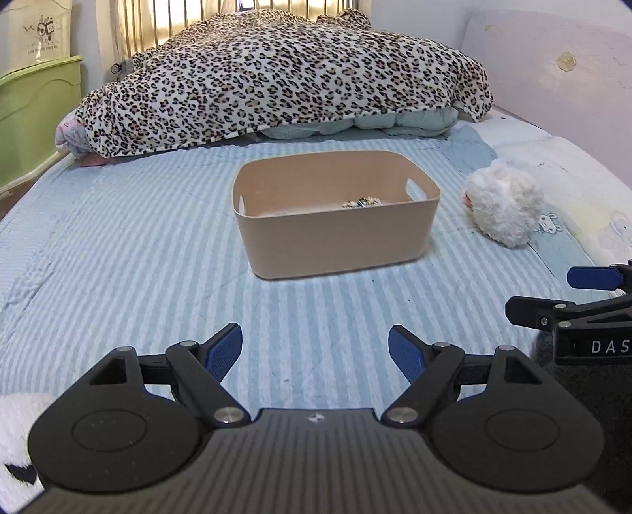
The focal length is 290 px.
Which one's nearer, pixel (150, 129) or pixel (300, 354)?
pixel (300, 354)

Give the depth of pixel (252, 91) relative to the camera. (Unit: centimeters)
73.4 cm

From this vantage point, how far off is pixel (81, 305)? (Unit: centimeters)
35.9 cm

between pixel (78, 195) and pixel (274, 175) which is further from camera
pixel (78, 195)

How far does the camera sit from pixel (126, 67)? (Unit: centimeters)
107.9 cm

